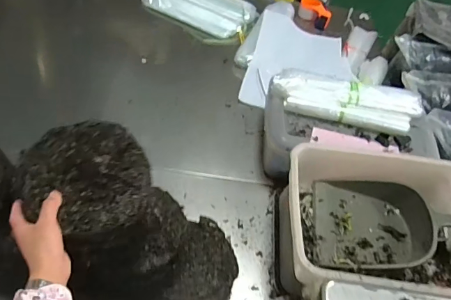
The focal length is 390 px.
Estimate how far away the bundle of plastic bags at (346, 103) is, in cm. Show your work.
Endpoints: (269, 86), (424, 114)
Actual span ≈ 41.6 cm
Span in pixels = sqrt((424 - 269)^2 + (114 - 86)^2) = 158 px
Distance = focal length * actual span / span in pixels = 390 * 41.6 / 158 = 102.7 cm
